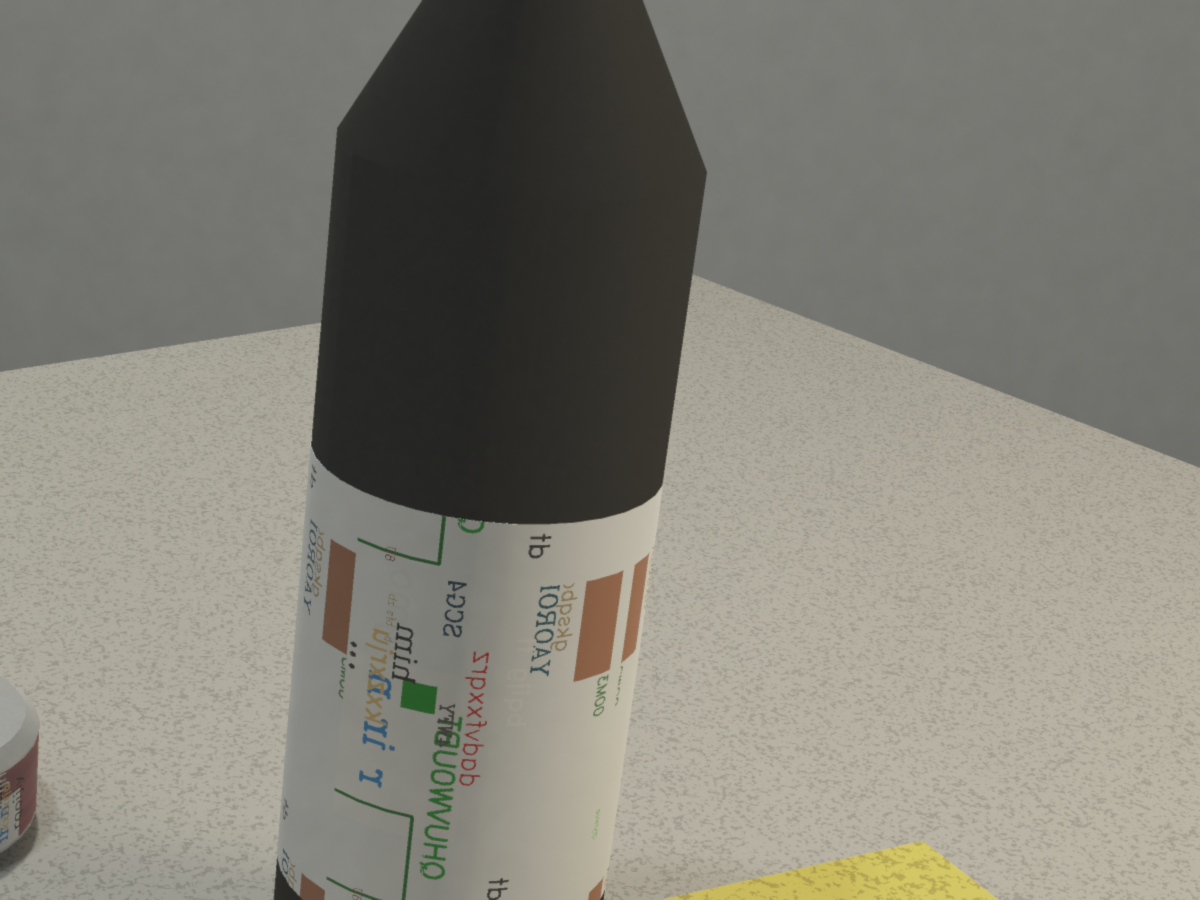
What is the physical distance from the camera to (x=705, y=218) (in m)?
3.086

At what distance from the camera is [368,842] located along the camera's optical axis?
0.541 metres

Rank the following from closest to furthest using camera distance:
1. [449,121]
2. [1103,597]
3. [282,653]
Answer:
[449,121], [282,653], [1103,597]

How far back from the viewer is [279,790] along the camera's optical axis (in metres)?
0.689

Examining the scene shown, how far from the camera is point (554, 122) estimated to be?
1.587ft

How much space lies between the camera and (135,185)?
3.042m

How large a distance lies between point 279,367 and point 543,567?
574mm

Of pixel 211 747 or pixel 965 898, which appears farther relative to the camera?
pixel 211 747

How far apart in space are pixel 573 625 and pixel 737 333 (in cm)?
70.2

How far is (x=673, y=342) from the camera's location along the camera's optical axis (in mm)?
521

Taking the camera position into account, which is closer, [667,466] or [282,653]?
[282,653]

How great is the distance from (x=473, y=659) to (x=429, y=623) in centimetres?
1.4

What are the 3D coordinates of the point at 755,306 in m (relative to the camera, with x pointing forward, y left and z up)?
(1.269, -0.089, 0.083)

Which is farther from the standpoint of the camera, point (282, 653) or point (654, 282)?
point (282, 653)

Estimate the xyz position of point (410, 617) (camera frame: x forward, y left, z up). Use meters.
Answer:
(0.518, 0.044, -0.039)

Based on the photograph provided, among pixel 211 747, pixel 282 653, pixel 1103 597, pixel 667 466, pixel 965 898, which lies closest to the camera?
pixel 965 898

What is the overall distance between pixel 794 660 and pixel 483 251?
14.74 inches

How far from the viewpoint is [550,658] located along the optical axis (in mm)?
525

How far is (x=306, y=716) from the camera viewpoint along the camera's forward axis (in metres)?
0.548

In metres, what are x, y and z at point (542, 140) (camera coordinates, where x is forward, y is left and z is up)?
(0.483, 0.013, 0.068)

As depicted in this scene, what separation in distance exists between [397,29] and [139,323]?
0.557 meters

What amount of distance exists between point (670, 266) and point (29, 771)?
260 mm

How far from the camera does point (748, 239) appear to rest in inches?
122.00
